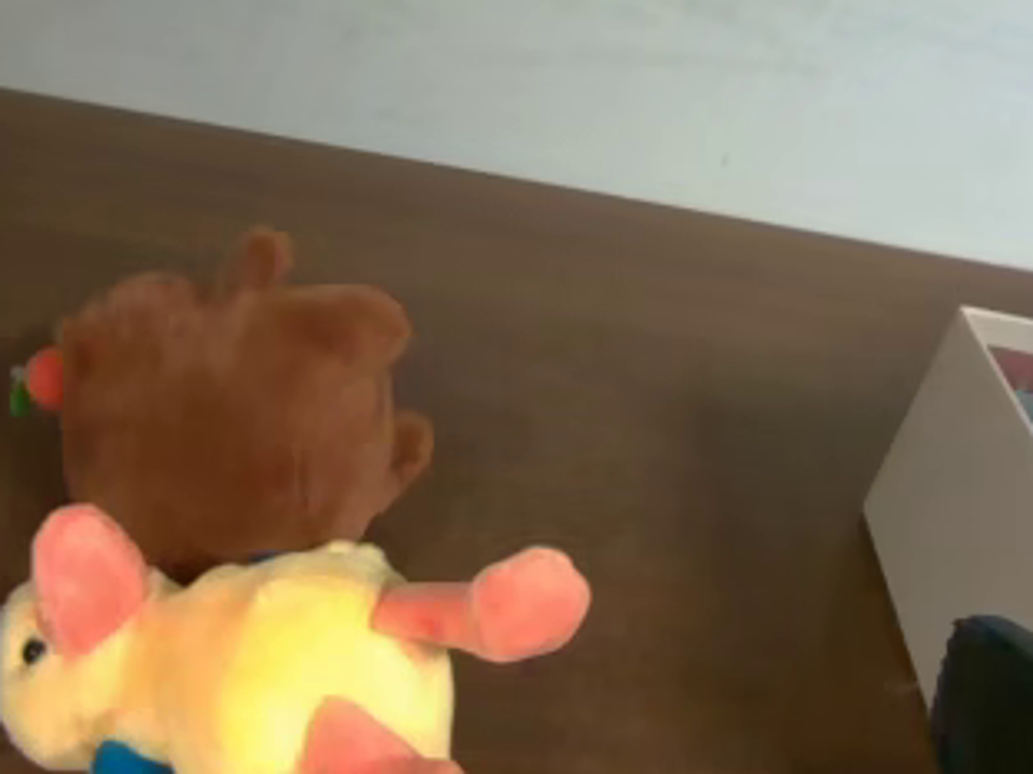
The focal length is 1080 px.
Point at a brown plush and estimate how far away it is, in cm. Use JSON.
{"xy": [240, 441], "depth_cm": 28.9}
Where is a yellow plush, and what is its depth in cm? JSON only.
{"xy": [246, 692], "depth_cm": 21.9}
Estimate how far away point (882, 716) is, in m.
0.323
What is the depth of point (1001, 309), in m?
0.584
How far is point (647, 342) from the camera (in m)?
0.491
